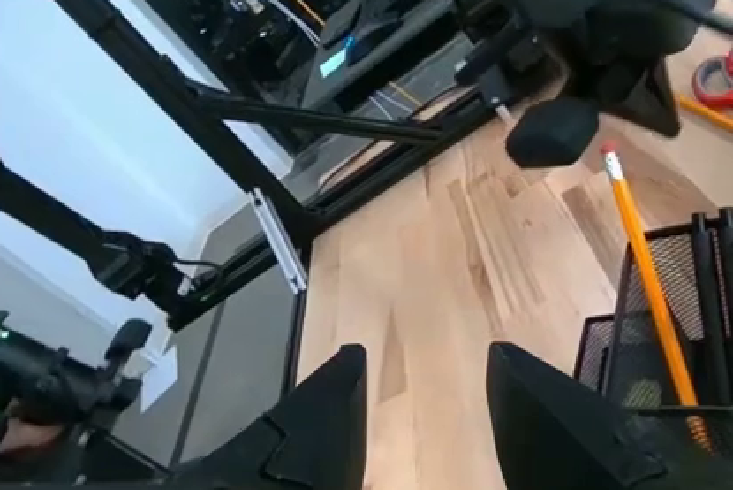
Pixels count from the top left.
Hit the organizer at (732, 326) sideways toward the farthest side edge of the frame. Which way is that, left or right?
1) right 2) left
2) left
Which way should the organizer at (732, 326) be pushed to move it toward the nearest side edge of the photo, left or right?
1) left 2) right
2) right
